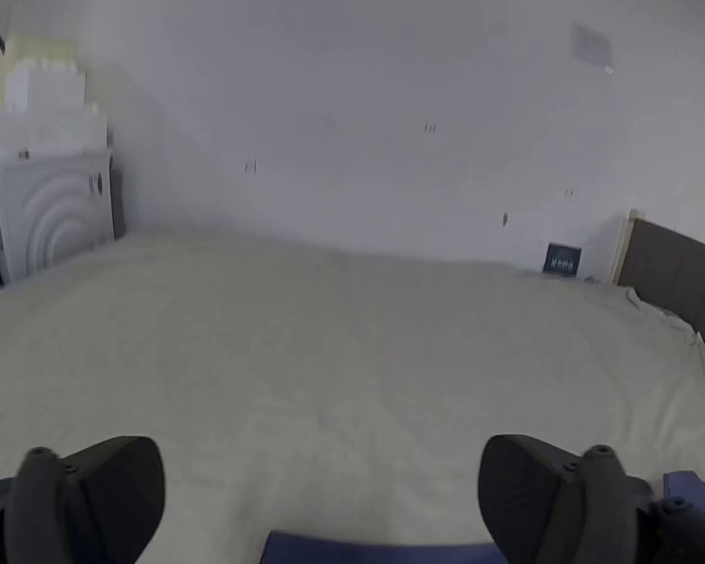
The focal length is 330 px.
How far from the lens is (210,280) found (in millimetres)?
753

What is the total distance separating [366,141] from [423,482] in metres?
1.06

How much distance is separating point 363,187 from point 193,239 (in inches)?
24.85

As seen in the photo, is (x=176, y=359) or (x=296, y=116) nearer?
(x=176, y=359)

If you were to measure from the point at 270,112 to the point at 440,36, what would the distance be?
683 mm

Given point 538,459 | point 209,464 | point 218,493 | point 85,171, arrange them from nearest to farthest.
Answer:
point 538,459, point 218,493, point 209,464, point 85,171

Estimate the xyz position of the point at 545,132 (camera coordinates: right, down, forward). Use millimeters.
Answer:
(744, -561, 1044)

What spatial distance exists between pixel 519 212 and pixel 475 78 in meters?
0.52

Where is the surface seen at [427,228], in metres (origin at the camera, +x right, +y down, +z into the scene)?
(0.279, -0.197, 1.200)

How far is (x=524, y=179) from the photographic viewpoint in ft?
3.66

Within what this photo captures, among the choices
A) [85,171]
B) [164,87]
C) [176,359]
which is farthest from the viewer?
[164,87]

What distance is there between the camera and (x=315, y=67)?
1010 mm

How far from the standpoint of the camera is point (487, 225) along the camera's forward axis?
1.18 m

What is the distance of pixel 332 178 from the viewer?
3.788 feet

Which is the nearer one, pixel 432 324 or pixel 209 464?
pixel 209 464

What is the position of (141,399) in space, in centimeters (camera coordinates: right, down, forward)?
(-28.5, 16.3, 37.1)

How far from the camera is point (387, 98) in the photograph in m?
1.04

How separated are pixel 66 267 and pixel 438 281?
3.541 feet

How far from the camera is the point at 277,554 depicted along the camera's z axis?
0.749ft

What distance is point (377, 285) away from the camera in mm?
860

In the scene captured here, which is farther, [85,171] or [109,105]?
[109,105]

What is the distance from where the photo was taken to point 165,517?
0.23 metres

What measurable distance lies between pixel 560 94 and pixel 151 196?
1.71 meters
